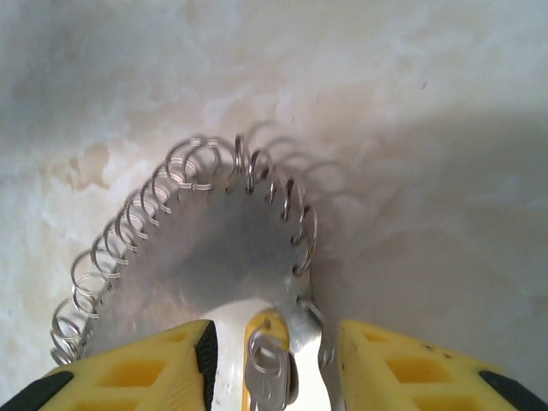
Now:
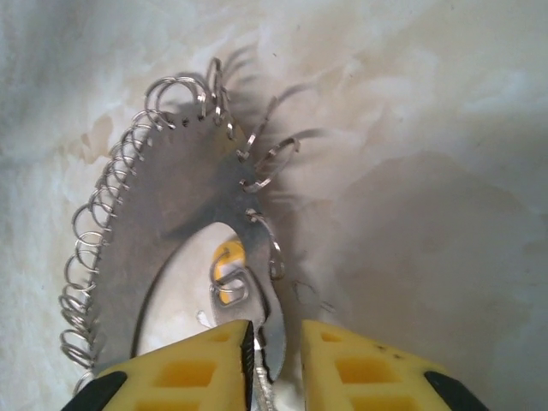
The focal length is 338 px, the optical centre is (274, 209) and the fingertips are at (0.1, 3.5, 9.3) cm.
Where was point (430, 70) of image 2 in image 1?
[439, 161]
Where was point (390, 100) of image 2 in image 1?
[403, 181]
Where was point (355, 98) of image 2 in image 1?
[371, 174]
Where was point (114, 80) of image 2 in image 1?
[113, 111]
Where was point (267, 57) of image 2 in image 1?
[286, 121]
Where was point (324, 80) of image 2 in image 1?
[343, 153]
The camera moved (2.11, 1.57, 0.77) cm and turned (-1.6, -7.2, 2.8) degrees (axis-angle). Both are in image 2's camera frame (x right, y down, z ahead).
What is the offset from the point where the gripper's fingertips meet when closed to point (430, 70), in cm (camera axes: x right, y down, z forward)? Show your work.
In image 1: (439, 161)
Lens distortion: small
With the camera's turn undone = (439, 161) rotated by (1.6, 7.2, -2.8) degrees = (493, 138)
Shift in y = 138 - 70 = 68 px
Pixels from centre = 138 - 209 = -71 px
Depth = (focal length * move down - pixels from centre * move ahead) / shift = (338 * 1.57 - (-71) * 0.77) / 68 = (530.66 - (-54.67)) / 68 = 585.33 / 68 = 8.6 cm
Right of the camera = (x - centre x) * depth / focal length = (430 - 274) * 8.6 / 338 = 4.0 cm
Down from the camera = (y - centre y) * depth / focal length = (70 - 209) * 8.6 / 338 = -3.5 cm
From the fingertips = (right, down, depth) - fingertips = (4.0, -3.5, 8.6) - (0.1, 3.5, 9.3) = (3.9, -7.0, -0.7) cm
Between the fingers? no
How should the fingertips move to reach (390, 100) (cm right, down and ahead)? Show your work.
In image 1: (403, 181)
Lens distortion: small
With the camera's turn undone = (403, 181) rotated by (1.6, 7.2, -2.8) degrees = (453, 162)
Shift in x = 453 - 390 = 63 px
Pixels from centre = 453 - 274 = 179 px
Depth = (focal length * move right - pixels from centre * move ahead) / shift = (338 * 2.11 - 179 * 0.77) / 63 = (713.18 - 137.83) / 63 = 575.35 / 63 = 9.1 cm
Right of the camera = (x - centre x) * depth / focal length = (390 - 274) * 9.1 / 338 = 3.1 cm
Down from the camera = (y - centre y) * depth / focal length = (100 - 209) * 9.1 / 338 = -2.9 cm
From the fingertips = (right, down, depth) - fingertips = (3.1, -2.9, 9.1) - (0.1, 3.5, 9.3) = (3.0, -6.4, -0.2) cm
Between the fingers? no
